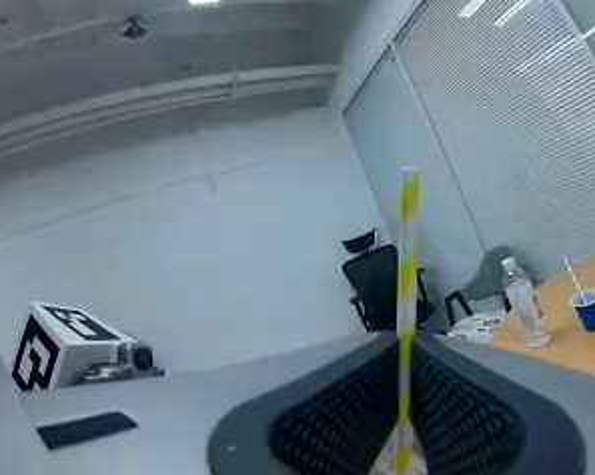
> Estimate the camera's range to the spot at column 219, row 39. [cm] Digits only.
276.0
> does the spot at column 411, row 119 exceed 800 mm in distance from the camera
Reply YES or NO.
YES
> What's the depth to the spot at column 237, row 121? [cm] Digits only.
303.9
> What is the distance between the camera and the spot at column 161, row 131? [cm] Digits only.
294.8
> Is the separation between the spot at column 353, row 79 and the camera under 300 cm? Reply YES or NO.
YES
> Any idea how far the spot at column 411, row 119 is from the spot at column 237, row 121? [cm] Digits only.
182.2
